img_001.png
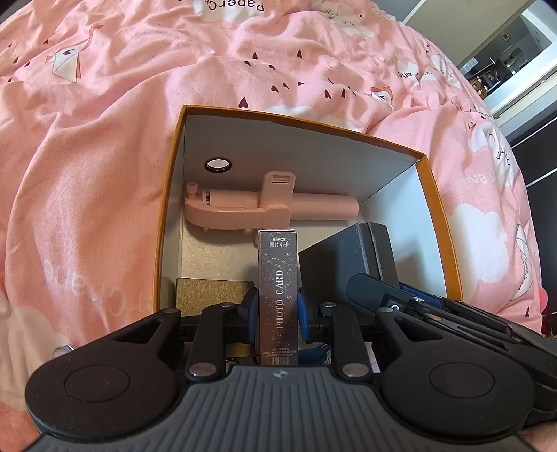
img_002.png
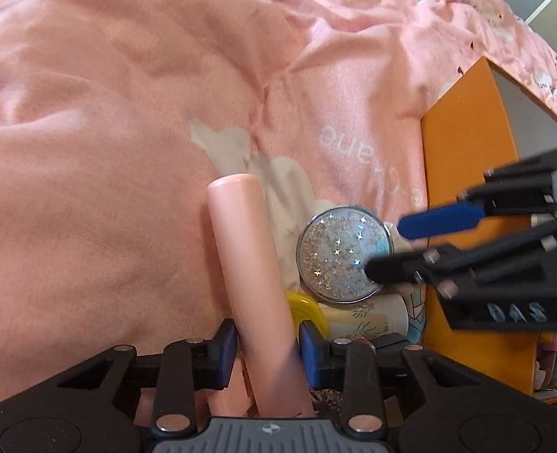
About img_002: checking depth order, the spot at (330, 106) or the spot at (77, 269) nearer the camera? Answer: spot at (77, 269)
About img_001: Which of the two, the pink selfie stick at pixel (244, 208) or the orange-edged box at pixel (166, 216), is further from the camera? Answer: pink selfie stick
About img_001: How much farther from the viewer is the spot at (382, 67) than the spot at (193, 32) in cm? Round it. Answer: 16
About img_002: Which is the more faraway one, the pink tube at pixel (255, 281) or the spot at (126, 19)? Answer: spot at (126, 19)
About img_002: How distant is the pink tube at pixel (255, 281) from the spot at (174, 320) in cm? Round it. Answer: 4
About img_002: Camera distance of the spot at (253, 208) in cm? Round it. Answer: 14
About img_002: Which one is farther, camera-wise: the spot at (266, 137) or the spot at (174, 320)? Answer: spot at (266, 137)
